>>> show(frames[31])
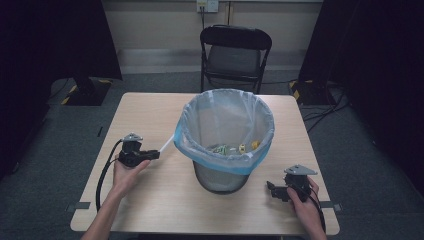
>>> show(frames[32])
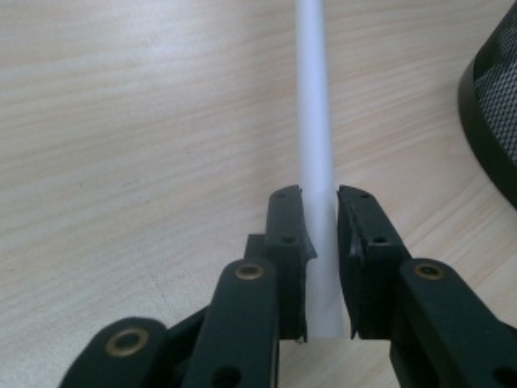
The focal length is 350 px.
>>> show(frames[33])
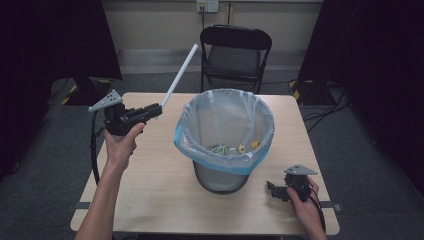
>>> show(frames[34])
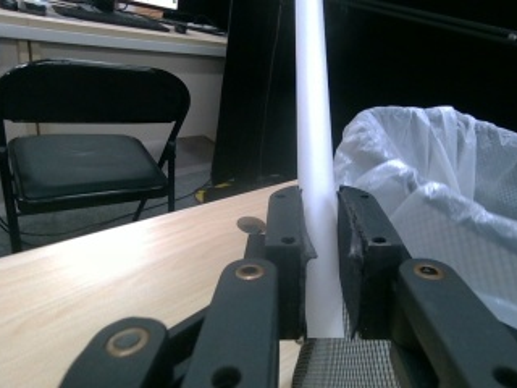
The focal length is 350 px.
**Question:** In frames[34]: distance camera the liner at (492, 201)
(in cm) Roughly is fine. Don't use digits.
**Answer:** Thirty-one centimetres.

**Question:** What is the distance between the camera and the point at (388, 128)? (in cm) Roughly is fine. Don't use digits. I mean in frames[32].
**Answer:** Nineteen centimetres.

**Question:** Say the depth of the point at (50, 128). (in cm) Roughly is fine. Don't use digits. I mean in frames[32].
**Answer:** Fifteen centimetres.

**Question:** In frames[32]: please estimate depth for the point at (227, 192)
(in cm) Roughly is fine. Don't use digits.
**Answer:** Fifteen centimetres.

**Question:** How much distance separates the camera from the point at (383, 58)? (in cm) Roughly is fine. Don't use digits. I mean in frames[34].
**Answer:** One hundred thirty-six centimetres.

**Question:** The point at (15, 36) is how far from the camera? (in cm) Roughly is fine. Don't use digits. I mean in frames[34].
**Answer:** One hundred twenty-five centimetres.

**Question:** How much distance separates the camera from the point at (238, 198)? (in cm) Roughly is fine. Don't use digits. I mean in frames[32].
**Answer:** Fifteen centimetres.

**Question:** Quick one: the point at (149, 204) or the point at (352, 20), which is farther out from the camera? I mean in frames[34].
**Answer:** The point at (149, 204).

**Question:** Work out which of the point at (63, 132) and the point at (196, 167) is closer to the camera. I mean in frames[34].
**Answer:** The point at (63, 132).

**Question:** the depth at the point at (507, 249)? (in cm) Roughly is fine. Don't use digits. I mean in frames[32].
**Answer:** Seventeen centimetres.

